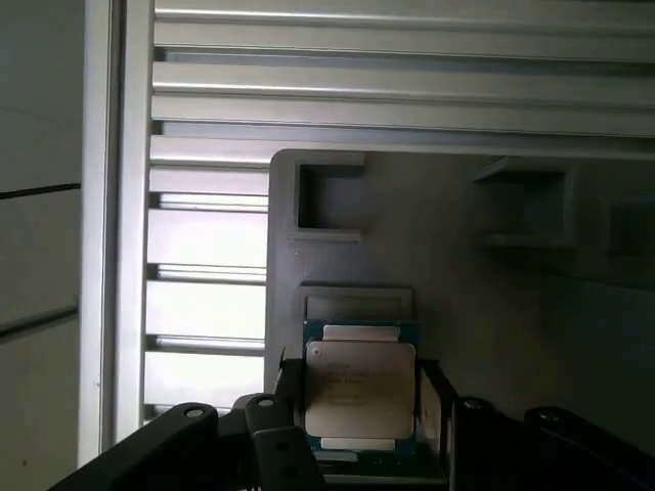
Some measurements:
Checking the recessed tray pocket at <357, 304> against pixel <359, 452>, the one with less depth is pixel <359, 452>.
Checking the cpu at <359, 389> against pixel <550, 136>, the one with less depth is the cpu at <359, 389>.
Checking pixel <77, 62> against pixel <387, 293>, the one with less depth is pixel <387, 293>.
